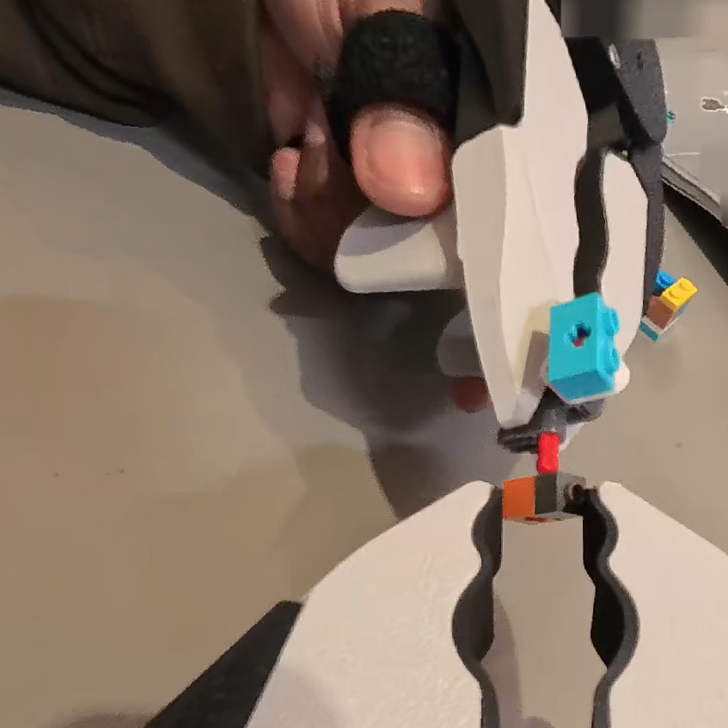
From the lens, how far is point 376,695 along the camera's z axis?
7.6 centimetres

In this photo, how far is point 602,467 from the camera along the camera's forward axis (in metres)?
0.23

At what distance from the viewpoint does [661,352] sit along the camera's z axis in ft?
0.88

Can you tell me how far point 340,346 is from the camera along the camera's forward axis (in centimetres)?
24.9

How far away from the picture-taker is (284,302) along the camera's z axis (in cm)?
25.9

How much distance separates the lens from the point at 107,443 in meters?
0.22

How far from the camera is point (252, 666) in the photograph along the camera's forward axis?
0.08 metres

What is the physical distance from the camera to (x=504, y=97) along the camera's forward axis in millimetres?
146

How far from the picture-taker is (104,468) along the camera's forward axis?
0.21m
